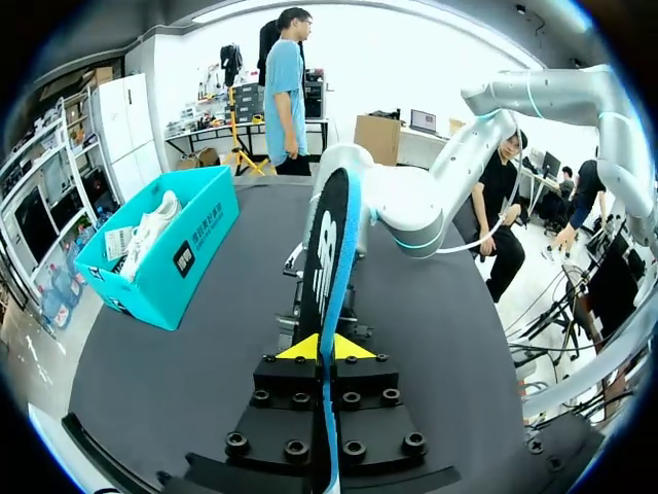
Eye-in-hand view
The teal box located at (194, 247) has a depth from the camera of 15.6 in.
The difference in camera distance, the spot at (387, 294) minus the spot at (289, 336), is 5.1 in.
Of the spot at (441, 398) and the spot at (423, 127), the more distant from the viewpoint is the spot at (423, 127).
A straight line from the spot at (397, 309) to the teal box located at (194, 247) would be 16.9 in long.
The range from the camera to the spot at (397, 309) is 15.6 in.
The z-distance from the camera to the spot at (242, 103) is 79.0 in.
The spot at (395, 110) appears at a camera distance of 90.9 in.
